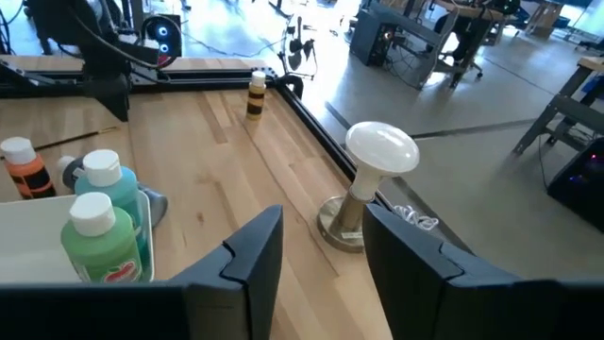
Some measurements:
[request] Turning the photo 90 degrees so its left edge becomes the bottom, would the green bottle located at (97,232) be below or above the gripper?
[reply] below
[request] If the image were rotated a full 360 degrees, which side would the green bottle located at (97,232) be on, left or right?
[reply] left
